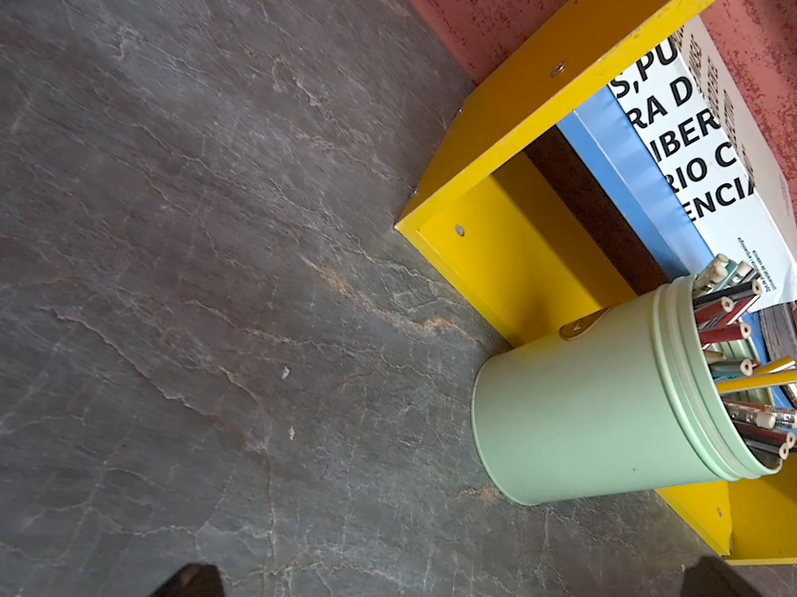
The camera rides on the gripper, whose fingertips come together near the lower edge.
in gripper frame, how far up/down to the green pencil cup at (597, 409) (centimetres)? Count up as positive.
-8.1
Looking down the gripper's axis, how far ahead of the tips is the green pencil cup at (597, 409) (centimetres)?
15.6
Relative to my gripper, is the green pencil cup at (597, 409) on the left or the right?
right
